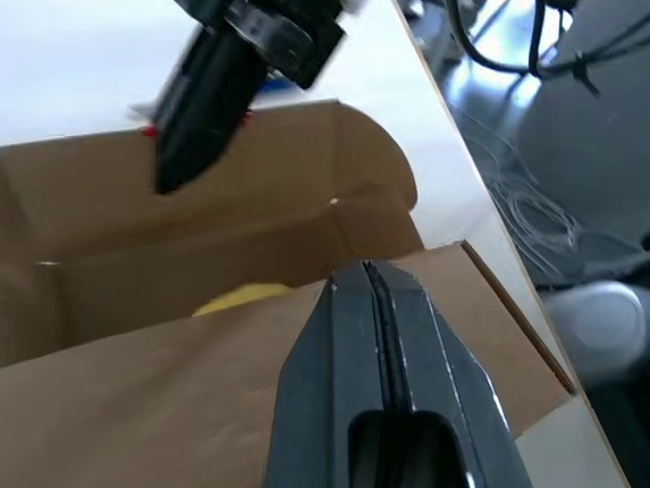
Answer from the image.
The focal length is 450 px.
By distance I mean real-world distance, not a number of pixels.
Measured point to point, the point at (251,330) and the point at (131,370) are 3 centimetres apart.
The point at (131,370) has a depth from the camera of 12 centimetres.
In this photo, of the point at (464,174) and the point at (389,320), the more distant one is the point at (464,174).
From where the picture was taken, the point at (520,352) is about 14 centimetres away.
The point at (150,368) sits 12 centimetres from the camera.
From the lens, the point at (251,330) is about 13 centimetres away.
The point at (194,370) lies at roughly 12 centimetres from the camera.
